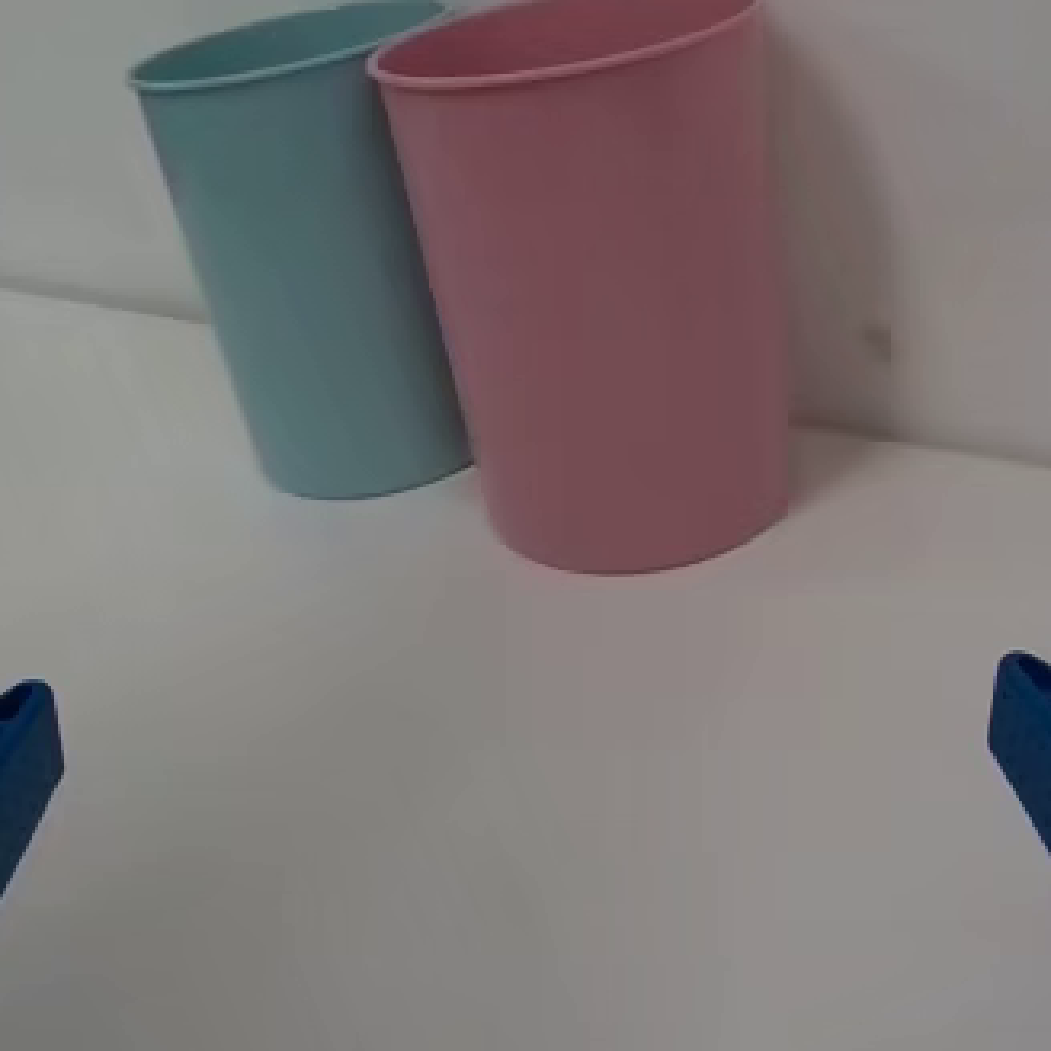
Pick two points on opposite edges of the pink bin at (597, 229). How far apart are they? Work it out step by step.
Physical size ≈ 14.3 cm
Edge pixels: (443, 321), (775, 238)
Size in pixels = √((775 - 443)² + (321 - 238)²) = 342 px
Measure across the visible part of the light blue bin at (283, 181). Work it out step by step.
Physical size ≈ 26.2 cm
Edge pixels: (286, 19), (314, 495)
Size in pixels = √((314 - 286)² + (495 - 19)²) = 477 px
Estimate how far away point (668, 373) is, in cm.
50.4
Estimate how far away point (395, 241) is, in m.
0.60
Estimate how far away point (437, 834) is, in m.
0.42
